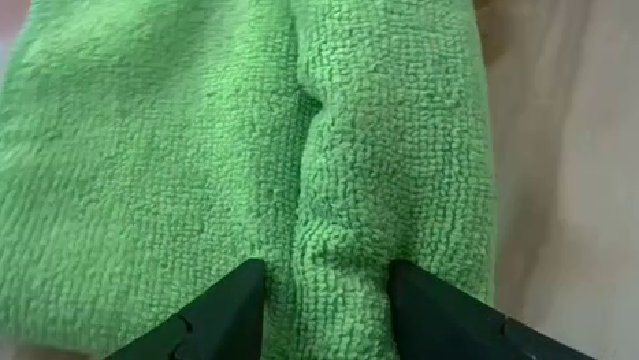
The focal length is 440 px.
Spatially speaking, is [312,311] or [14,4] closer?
[312,311]

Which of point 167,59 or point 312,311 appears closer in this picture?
point 312,311

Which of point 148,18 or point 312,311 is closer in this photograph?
point 312,311

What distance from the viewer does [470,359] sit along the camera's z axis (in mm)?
69

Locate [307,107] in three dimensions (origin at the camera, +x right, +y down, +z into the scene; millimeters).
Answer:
(-3, -19, 117)

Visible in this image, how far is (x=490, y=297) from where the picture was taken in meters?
0.103

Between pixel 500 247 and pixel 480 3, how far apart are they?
70mm

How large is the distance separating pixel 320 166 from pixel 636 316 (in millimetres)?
83

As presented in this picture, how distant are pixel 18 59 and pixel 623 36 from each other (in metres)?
0.167

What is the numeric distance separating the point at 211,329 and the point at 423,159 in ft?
0.207

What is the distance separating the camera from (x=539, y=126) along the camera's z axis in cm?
12.1

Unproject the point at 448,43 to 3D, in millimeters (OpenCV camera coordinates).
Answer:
(32, -34, 113)

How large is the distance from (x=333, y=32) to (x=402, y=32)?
0.056 ft

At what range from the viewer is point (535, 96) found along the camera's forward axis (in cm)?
12.4

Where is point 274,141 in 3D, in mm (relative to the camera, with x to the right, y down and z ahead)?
(-12, -10, 113)

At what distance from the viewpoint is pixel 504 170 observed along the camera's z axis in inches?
4.64

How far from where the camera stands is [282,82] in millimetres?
119

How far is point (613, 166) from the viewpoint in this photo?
4.64 inches

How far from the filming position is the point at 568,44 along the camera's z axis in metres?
0.128

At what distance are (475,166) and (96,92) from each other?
0.330 feet

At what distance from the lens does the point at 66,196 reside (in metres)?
0.109
